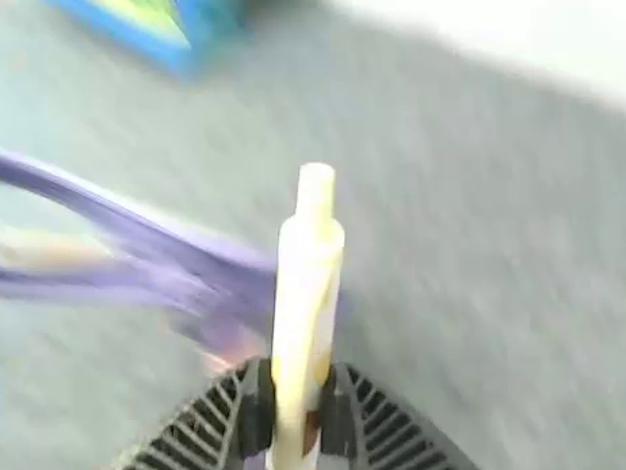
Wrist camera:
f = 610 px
- Determine the distance from pixel (451, 163) to pixel (167, 102). I need it in millimeters. Format: JSON
- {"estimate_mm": 226}
- Determine the distance from pixel (523, 432) to pixel (550, 350). I need it in millimeters. Format: JSON
- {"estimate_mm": 51}
- Determine the distance from pixel (407, 141) to pixel (472, 106). I need it in millimeters. Format: JSON
- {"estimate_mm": 61}
